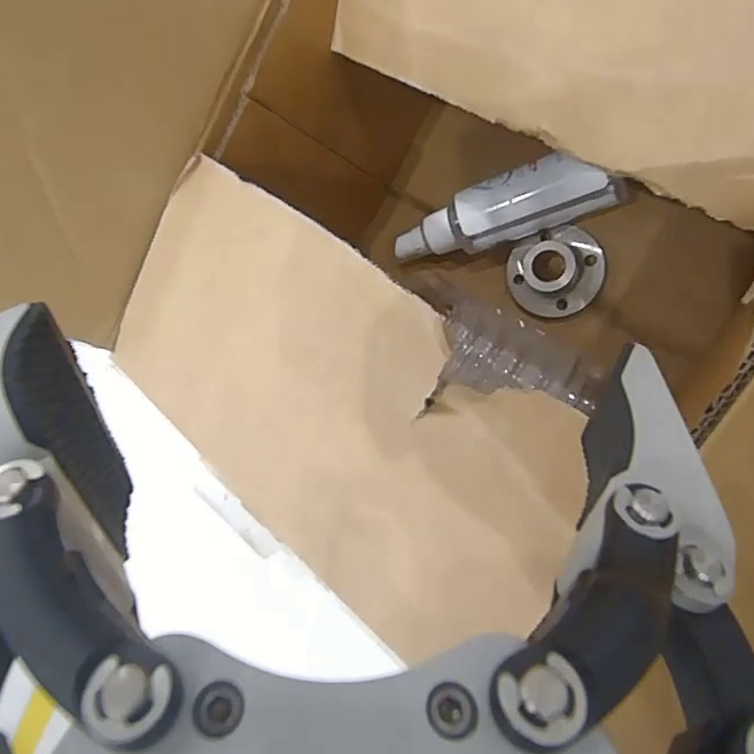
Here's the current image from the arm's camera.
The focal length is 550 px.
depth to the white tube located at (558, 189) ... 30.6cm
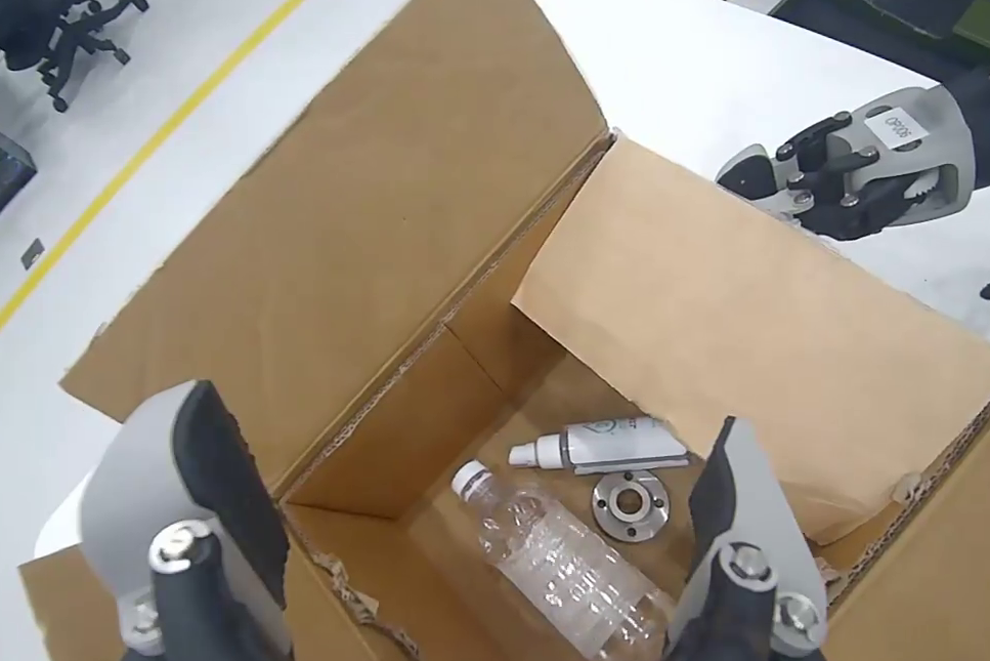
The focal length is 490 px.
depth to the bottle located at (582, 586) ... 33.9cm
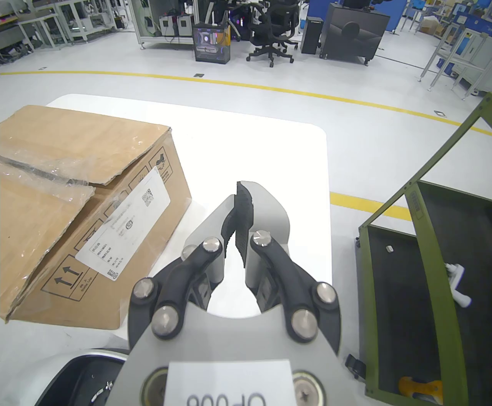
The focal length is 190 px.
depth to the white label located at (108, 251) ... 20.5cm
